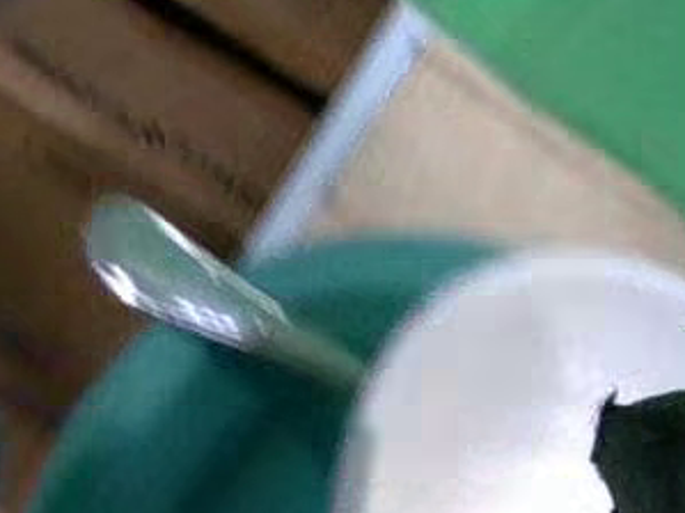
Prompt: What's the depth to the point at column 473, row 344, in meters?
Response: Approximately 0.160m

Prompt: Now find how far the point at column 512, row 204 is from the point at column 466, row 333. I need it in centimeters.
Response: Approximately 15.1cm

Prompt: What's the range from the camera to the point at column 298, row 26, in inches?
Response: Approximately 24.0in

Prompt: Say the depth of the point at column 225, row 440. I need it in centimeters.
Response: Approximately 17.5cm

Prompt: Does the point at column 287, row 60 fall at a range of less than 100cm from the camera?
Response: Yep

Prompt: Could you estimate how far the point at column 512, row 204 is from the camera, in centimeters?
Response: Approximately 30.2cm

